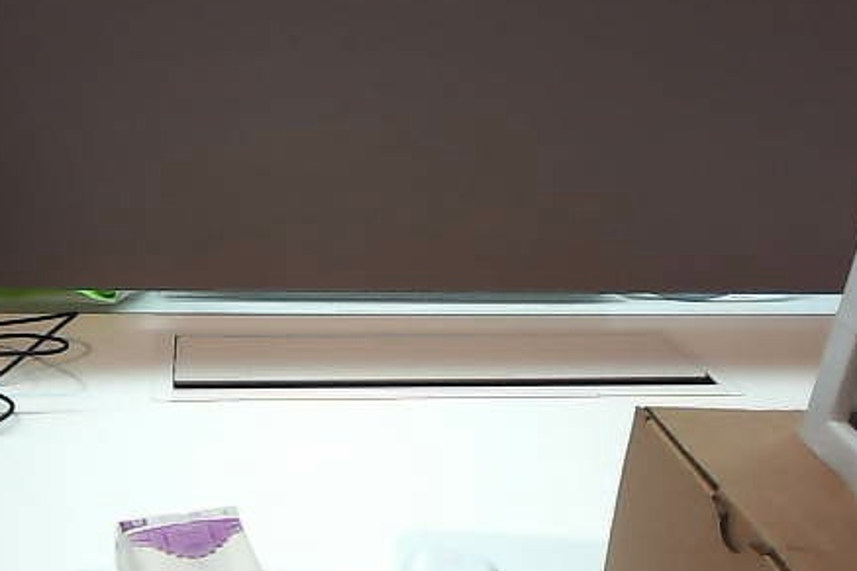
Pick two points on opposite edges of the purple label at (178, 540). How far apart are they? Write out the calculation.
True size ≈ 3.8 cm
Edge pixels: (140, 543), (232, 537)
Size in pixels = √((232 - 140)² + (543 - 537)²) = 92 px
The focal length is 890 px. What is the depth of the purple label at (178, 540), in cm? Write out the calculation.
Distance from the camera = focal length × true size / size in pixels = 890 × 3.8 / 92 = 36.8 cm
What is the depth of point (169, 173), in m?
0.620
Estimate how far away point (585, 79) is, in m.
0.621
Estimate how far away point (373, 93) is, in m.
0.609
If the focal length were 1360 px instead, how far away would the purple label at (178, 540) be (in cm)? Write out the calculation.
Distance from the camera = focal length × true size / size in pixels = 1360 × 3.8 / 92 = 56.2 cm
